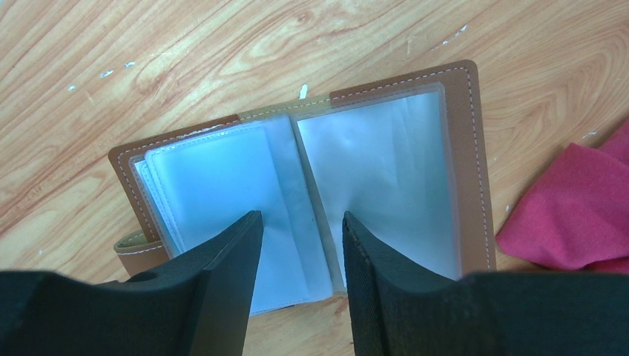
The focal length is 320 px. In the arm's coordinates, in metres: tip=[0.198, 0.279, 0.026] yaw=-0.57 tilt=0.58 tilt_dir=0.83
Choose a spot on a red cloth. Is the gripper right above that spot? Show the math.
Red cloth: pixel (564, 231)
Spot straight below the gripper: (298, 218)
Offset right in the picture ~ 0.123 m
Offset up in the picture ~ -0.005 m
Picture right, in the arm's axes = (cos(yaw), sin(yaw)) = (cos(-0.57), sin(-0.57)) = (0.842, -0.540)
Picture up, in the arm's axes = (-sin(yaw), cos(yaw)) = (0.540, 0.842)
Move = offset right * picture right + offset up * picture up = 0.123 * (0.842, -0.540) + (-0.005) * (0.540, 0.842) = (0.101, -0.071) m
Goal = tip + move = (0.198, 0.279) + (0.101, -0.071) = (0.299, 0.208) m
Length of the move = sqrt(0.101**2 + (-0.071)**2) = 0.123 m
Lined up (within 0.02 m)? 0.123 >= 0.02, so no
